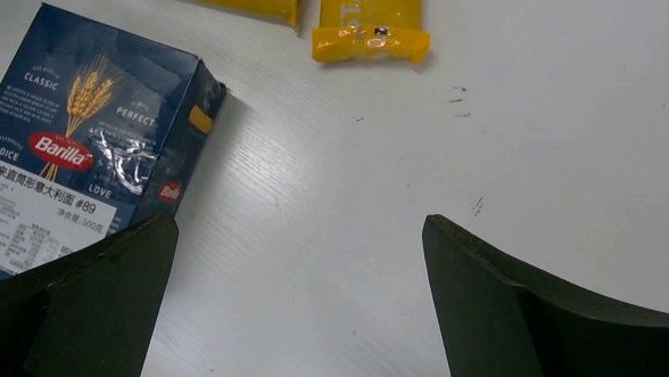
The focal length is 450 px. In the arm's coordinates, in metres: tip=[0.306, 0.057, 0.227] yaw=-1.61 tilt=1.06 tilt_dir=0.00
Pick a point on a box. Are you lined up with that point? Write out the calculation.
Box: at (85, 147)
Going straight down, the gripper lands at: (327, 239)
Offset right in the image ≈ -0.166 m
Offset up in the image ≈ 0.061 m
Image right, in the arm's axes = (cos(yaw), sin(yaw)) = (cos(-1.61), sin(-1.61)) = (-0.039, -0.999)
Image up, in the arm's axes = (-sin(yaw), cos(yaw)) = (0.999, -0.039)
Move = offset right * image right + offset up * image up = -0.166 * (-0.039, -0.999) + 0.061 * (0.999, -0.039) = (0.067, 0.163) m
New position = tip + move = (0.306, 0.057) + (0.067, 0.163) = (0.373, 0.220) m
Length of the move = sqrt(0.067^2 + 0.163^2) = 0.176 m
Lined up (within 0.02 m)? 0.176 >= 0.02, so no
